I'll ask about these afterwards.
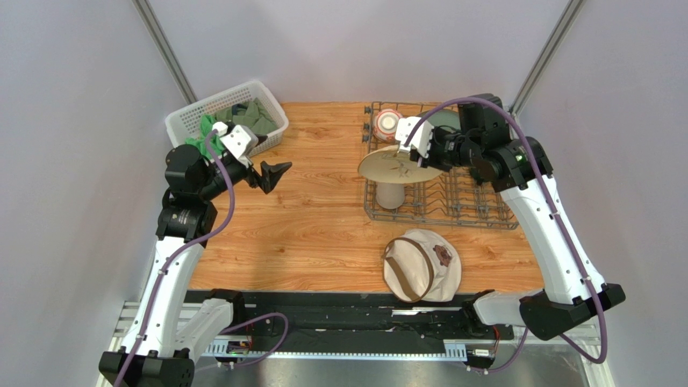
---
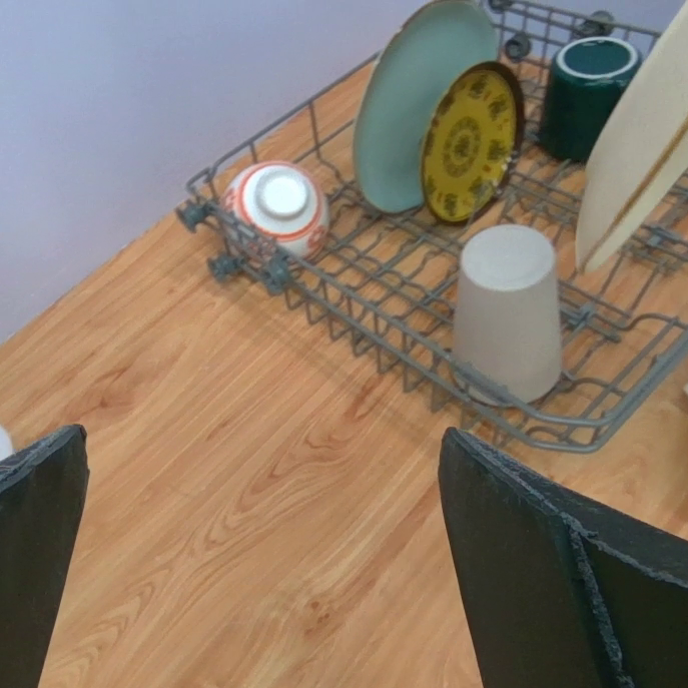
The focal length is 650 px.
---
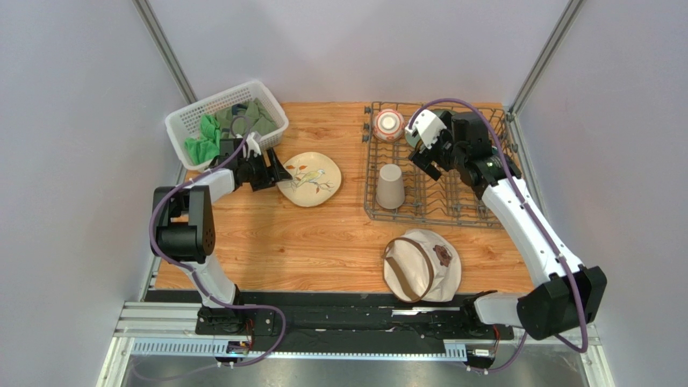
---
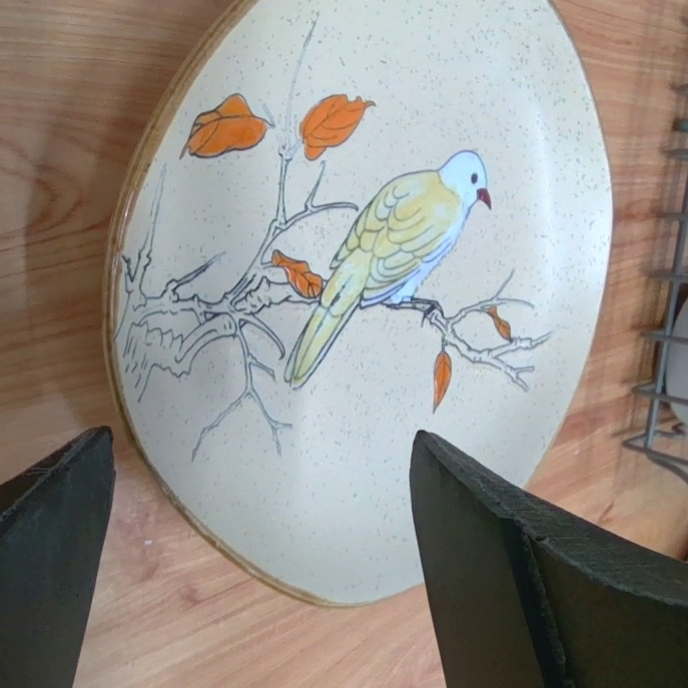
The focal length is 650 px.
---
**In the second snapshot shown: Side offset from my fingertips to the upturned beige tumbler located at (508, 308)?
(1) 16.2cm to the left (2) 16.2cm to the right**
2

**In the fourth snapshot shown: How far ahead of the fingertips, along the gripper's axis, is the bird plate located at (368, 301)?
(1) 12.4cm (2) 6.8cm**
2

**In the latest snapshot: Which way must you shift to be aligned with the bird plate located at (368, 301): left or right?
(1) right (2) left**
1

